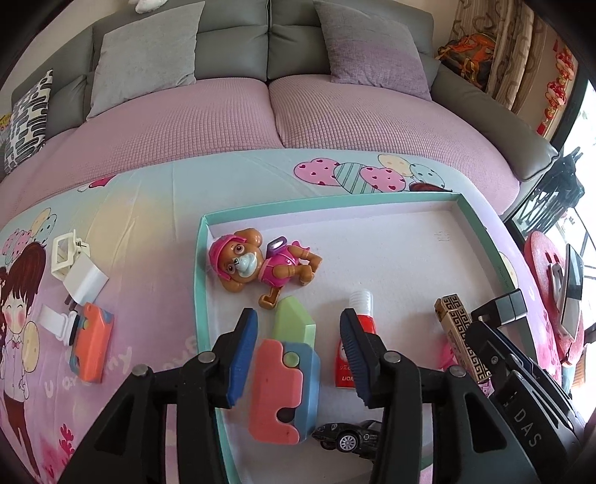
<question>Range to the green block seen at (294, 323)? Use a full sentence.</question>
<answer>The green block seen at (294, 323) is at a depth of 15.1 centimeters.</answer>
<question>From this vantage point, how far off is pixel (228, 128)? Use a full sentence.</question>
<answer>Relative to the camera, pixel (228, 128) sits at a depth of 34.6 centimeters.</answer>
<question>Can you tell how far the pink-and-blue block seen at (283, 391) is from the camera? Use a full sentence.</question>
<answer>In this image, the depth of the pink-and-blue block seen at (283, 391) is roughly 12.3 centimeters.</answer>
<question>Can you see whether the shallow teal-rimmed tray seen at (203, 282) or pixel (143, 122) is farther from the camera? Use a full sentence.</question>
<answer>In terms of distance to the camera, between the shallow teal-rimmed tray seen at (203, 282) and pixel (143, 122) the larger belongs to pixel (143, 122).</answer>
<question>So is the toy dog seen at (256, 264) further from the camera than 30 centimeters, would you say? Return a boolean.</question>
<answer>False</answer>
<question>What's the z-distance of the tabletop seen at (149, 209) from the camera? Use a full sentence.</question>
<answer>From the lens, the tabletop seen at (149, 209) is about 21.7 centimeters away.</answer>
